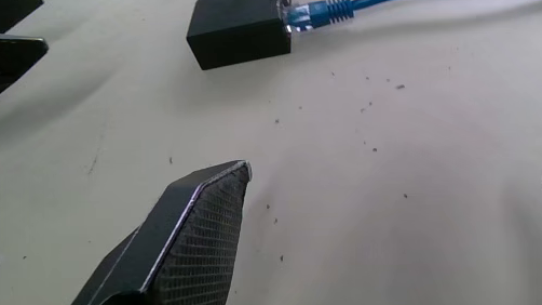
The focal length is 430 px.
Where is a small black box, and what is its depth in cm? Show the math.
Pixel: (235, 26)
Edge pixels: (189, 26), (284, 7)
Span in the image = sqrt((284 - 189)^2 + (26 - 7)^2) = 97 px
Real span: about 4.0 cm
Depth = focal length * real span / span in the image = 430 * 4.0 / 97 = 17.7 cm
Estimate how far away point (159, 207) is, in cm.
7.2
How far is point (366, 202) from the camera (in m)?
0.123
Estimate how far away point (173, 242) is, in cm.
6.5
